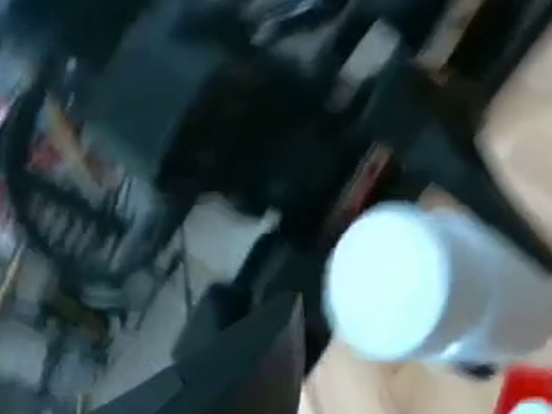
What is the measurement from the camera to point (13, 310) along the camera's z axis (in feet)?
13.586

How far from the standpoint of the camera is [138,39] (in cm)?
17.9

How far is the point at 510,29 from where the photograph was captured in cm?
57.4

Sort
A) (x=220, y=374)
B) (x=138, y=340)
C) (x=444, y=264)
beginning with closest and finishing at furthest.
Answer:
(x=220, y=374), (x=444, y=264), (x=138, y=340)

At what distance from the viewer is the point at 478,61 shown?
580 mm

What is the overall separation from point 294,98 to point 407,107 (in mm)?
42

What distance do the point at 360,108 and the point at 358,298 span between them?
0.085m

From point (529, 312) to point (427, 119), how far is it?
0.066 m

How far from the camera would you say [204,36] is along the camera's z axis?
172 mm

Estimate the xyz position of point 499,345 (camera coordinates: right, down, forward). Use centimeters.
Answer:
(5.8, 3.6, 14.0)

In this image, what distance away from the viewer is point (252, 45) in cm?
18.2

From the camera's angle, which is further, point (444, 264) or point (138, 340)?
point (138, 340)

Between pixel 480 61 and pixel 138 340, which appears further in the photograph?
pixel 138 340

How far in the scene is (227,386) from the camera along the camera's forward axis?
0.071 m

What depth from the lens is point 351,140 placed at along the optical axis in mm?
201

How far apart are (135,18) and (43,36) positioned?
3.1cm

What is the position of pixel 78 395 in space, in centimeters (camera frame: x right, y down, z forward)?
(-133.9, 131.1, 425.3)

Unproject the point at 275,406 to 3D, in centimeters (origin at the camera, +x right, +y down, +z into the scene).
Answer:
(0.0, 2.9, 8.5)

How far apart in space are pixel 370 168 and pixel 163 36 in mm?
81

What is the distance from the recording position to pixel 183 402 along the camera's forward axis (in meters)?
0.067

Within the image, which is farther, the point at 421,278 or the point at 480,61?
the point at 480,61

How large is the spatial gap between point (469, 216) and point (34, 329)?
4.412m

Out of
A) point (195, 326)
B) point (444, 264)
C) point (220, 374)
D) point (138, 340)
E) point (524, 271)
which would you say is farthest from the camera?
point (138, 340)
